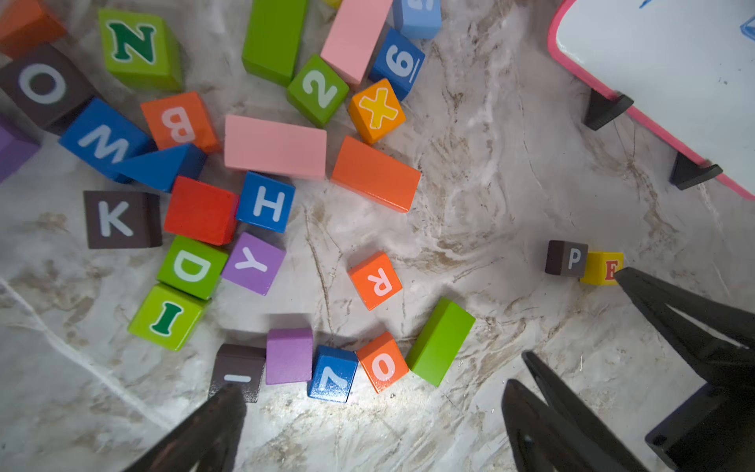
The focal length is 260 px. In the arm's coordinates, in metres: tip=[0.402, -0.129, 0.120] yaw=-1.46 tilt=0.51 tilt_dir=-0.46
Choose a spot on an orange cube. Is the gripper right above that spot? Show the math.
Orange cube: at (177, 115)
Going straight down, the gripper lands at: (331, 310)
Gap right in the image ~ -0.090 m
Gap up in the image ~ 0.118 m
Image right, in the arm's axes = (cos(yaw), sin(yaw)) = (cos(-1.46), sin(-1.46)) = (0.111, -0.994)
Image up, in the arm's axes = (-sin(yaw), cos(yaw)) = (0.994, 0.111)
Move = gap right * image right + gap up * image up = -0.090 * (0.111, -0.994) + 0.118 * (0.994, 0.111) = (0.107, 0.103) m
New position = tip + move = (0.402, -0.129) + (0.107, 0.103) = (0.509, -0.026) m
Length of the move = sqrt(0.107**2 + 0.103**2) = 0.149 m
Lined up (within 0.02 m)? 0.149 >= 0.02, so no
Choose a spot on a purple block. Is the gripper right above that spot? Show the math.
Purple block: at (289, 343)
Going straight down, the gripper lands at: (331, 310)
Gap right in the image ~ -0.031 m
Gap up in the image ~ -0.014 m
Image right, in the arm's axes = (cos(yaw), sin(yaw)) = (cos(-1.46), sin(-1.46)) = (0.111, -0.994)
Image up, in the arm's axes = (-sin(yaw), cos(yaw)) = (0.994, 0.111)
Move = gap right * image right + gap up * image up = -0.031 * (0.111, -0.994) + (-0.014) * (0.994, 0.111) = (-0.017, 0.029) m
New position = tip + move = (0.402, -0.129) + (-0.017, 0.029) = (0.385, -0.100) m
Length of the move = sqrt((-0.017)**2 + 0.029**2) = 0.034 m
Lined up (within 0.02 m)? 0.034 >= 0.02, so no
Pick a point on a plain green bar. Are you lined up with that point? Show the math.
Plain green bar: at (276, 22)
Going straight down, the gripper lands at: (331, 310)
Gap right in the image ~ -0.035 m
Gap up in the image ~ 0.174 m
Image right, in the arm's axes = (cos(yaw), sin(yaw)) = (cos(-1.46), sin(-1.46)) = (0.111, -0.994)
Image up, in the arm's axes = (-sin(yaw), cos(yaw)) = (0.994, 0.111)
Move = gap right * image right + gap up * image up = -0.035 * (0.111, -0.994) + 0.174 * (0.994, 0.111) = (0.169, 0.054) m
New position = tip + move = (0.402, -0.129) + (0.169, 0.054) = (0.571, -0.075) m
Length of the move = sqrt(0.169**2 + 0.054**2) = 0.177 m
Lined up (within 0.02 m)? 0.177 >= 0.02, so no
